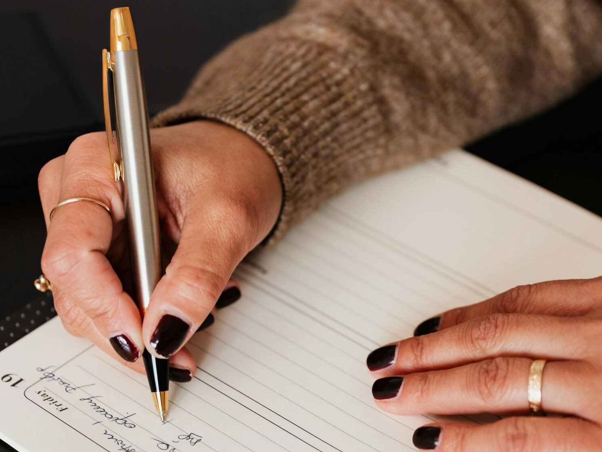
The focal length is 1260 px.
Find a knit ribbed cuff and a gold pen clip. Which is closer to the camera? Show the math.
Knit ribbed cuff: at (283, 108), depth ≈ 46.6 cm
Gold pen clip: at (111, 114), depth ≈ 40.0 cm
Compare the depths: 40.0 < 46.6
Closer to the camera: gold pen clip
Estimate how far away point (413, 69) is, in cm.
50.9
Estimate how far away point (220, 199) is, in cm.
41.8
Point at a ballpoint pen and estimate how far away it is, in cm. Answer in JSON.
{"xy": [133, 177], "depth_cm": 38.9}
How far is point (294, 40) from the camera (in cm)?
49.4
